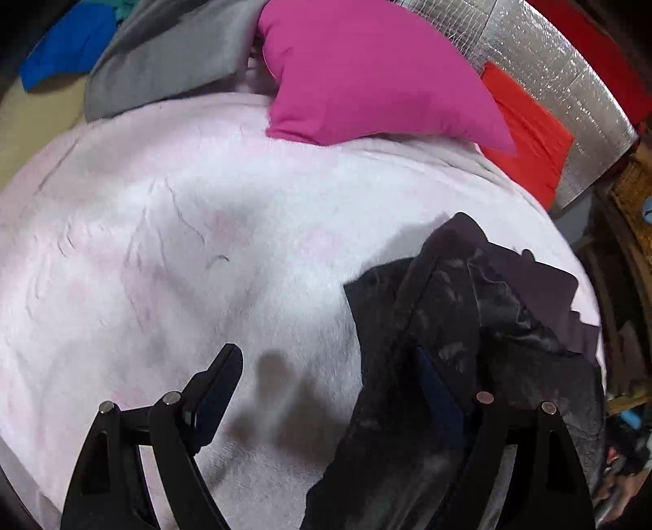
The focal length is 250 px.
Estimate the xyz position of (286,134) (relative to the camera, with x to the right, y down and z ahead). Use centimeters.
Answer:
(-4.5, -16.3, 24.5)

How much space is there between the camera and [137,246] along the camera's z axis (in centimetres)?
14.5

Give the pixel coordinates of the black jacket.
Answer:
[461, 351]

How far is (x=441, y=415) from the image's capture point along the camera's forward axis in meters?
0.077

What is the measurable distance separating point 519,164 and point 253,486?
2.753 feet

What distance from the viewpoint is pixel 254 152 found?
219 millimetres

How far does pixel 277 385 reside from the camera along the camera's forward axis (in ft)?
0.436

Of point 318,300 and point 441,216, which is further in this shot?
point 441,216

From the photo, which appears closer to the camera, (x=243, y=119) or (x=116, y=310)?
(x=116, y=310)

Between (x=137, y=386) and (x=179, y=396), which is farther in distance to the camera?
(x=137, y=386)

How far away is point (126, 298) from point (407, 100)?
0.326 meters

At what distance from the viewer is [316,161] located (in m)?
0.235

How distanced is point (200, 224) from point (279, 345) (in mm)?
106

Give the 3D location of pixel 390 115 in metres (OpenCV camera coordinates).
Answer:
(0.072, -0.185, 0.232)

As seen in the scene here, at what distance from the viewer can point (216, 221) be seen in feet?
0.563

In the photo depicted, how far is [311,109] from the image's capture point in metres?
0.226

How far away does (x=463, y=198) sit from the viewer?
29.7 cm

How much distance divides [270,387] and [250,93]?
1.252ft
